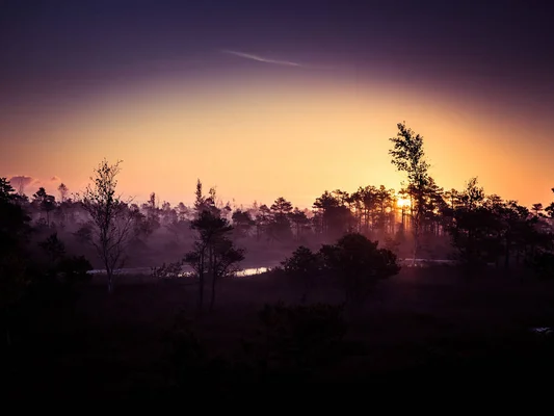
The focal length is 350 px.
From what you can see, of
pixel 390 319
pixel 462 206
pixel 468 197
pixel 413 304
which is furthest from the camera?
pixel 462 206

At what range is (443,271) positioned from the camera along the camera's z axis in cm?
5476

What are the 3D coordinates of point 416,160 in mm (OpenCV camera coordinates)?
(19089, -6486, 48075)

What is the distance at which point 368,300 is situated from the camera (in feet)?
141

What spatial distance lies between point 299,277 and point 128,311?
20247 mm

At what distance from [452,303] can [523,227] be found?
65.8 ft

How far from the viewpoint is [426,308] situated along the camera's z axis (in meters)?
41.6

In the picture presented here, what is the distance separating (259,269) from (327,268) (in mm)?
34681

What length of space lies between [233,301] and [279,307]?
82.3ft

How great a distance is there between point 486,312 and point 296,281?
70.7 ft

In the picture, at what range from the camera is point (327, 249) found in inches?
1540

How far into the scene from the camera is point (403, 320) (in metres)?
36.2

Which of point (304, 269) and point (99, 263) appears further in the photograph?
point (99, 263)

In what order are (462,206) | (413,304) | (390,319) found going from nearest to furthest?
(390,319)
(413,304)
(462,206)

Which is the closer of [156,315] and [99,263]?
[156,315]

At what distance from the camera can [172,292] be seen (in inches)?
1760

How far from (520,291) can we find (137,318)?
4718 centimetres

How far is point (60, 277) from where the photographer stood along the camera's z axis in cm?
3597

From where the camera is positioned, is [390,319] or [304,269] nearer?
[390,319]

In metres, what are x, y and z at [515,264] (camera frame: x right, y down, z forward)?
(42.40, 10.11, 63.01)

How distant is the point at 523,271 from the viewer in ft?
175

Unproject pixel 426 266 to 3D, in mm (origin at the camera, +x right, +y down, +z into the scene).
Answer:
(24421, 9605, 57279)

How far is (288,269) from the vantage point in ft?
147
